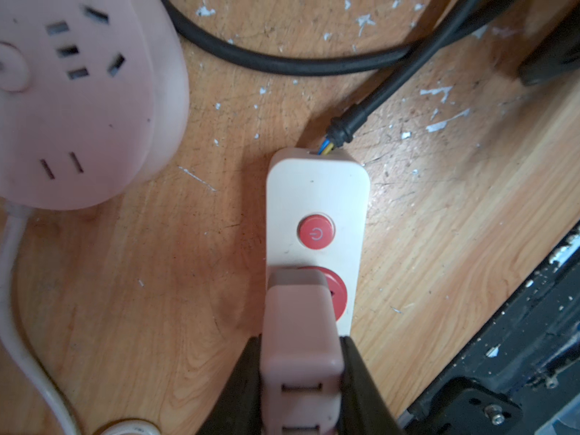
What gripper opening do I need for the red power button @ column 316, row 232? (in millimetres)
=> Probably around 15 mm.
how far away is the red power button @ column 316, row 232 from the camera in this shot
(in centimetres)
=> Estimated at 11 cm.
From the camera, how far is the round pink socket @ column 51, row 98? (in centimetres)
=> Its depth is about 9 cm.
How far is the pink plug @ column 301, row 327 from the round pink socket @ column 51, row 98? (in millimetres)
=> Just about 117 mm.
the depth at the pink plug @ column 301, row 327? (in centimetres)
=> I'd say 8 cm.
